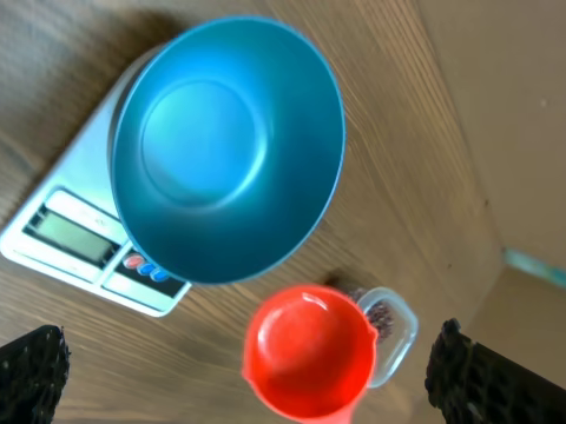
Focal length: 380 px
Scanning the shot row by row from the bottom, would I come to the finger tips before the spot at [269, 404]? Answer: No
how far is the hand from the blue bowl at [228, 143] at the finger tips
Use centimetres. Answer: About 22.3 centimetres
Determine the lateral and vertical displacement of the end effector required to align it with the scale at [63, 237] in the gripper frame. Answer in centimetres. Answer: 13.6 centimetres left; 6.2 centimetres down
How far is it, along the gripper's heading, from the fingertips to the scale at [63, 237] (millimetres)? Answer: About 164 millimetres
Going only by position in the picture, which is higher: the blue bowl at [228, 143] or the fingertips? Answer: The blue bowl at [228, 143]
